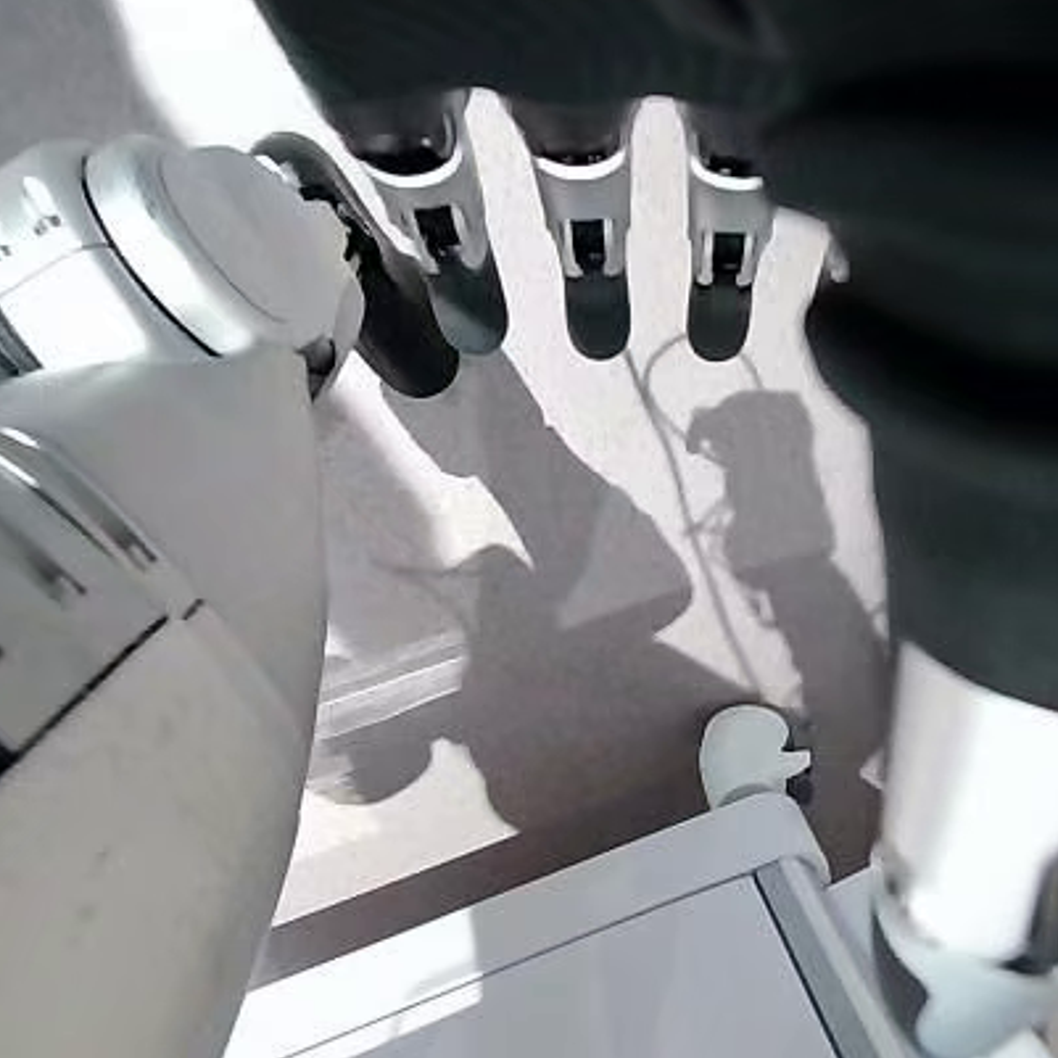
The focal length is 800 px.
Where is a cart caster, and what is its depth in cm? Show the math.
Location: (742, 753)
Edges: (700, 762), (788, 743)
Size in pixels = sqrt((788 - 700)**2 + (762 - 743)**2) = 90 px
True size ~ 9.0 cm
Distance = focal length * true size / size in pixels = 800 * 9.0 / 90 = 80.0 cm
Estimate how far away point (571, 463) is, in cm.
70.3
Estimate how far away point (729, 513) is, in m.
0.741
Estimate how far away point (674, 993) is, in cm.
57.6
